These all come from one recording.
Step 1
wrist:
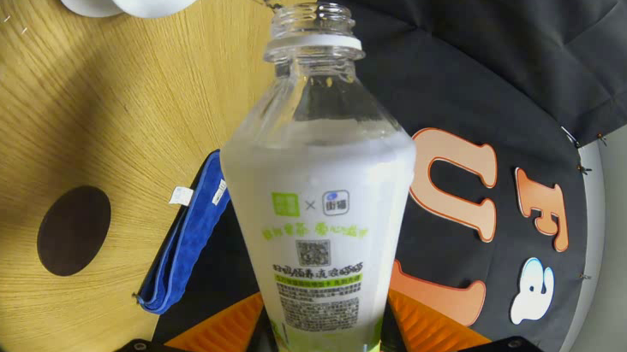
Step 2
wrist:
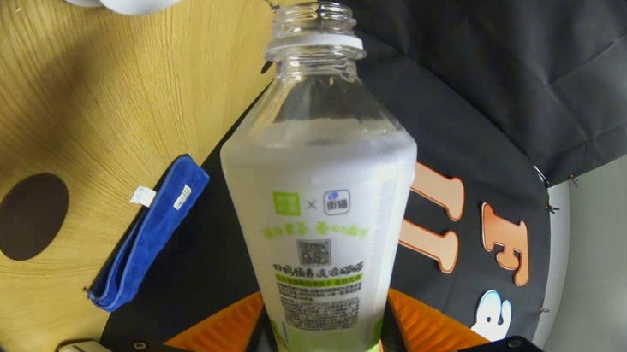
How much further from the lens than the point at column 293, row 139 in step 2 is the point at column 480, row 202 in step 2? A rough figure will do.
Approximately 24 inches.

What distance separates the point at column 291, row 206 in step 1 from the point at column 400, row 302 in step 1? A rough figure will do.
Approximately 4 inches.

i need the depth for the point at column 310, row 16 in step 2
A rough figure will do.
Approximately 3 inches.

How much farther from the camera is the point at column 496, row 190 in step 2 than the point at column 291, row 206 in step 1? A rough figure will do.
26 inches.

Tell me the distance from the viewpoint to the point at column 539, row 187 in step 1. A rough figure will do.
Approximately 25 inches.

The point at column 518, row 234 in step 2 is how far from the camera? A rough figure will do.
Approximately 28 inches.

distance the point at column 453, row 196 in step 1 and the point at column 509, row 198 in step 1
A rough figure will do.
Approximately 8 inches.

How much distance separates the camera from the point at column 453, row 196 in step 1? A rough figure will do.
Approximately 22 inches.

